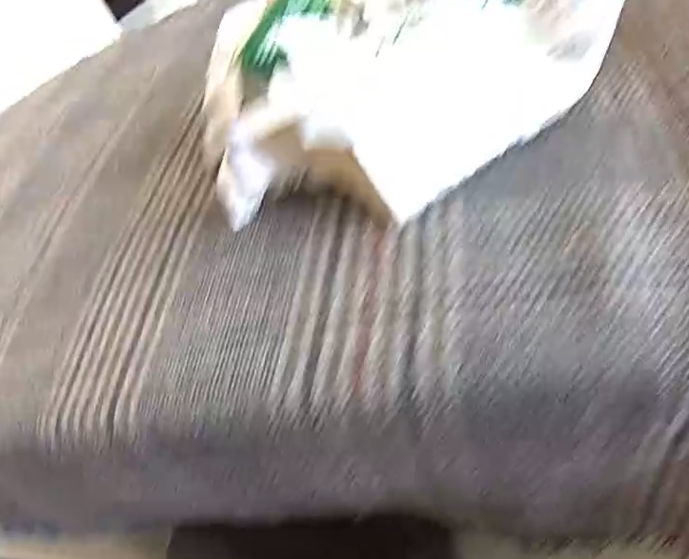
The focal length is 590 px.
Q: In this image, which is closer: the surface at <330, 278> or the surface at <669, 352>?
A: surface at <669, 352>
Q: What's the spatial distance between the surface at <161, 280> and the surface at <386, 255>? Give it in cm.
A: 10.7
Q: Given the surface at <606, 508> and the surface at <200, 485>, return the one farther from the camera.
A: surface at <200, 485>
